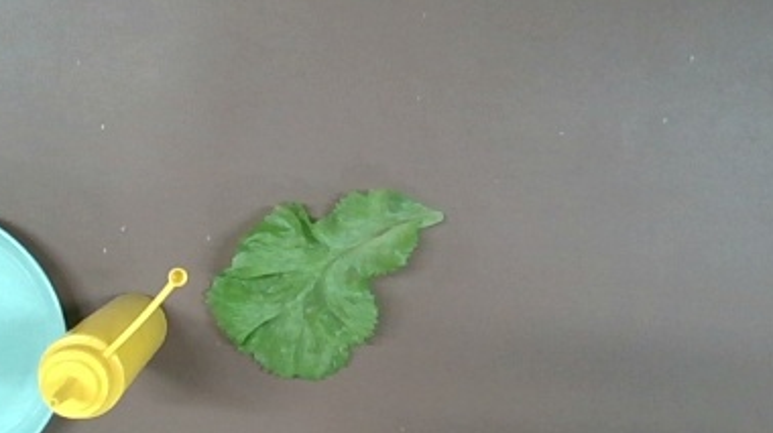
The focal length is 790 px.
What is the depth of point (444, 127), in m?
0.548
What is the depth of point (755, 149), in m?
0.550
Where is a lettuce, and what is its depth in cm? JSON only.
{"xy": [308, 285], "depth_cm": 55.2}
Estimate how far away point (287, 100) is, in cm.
54.6
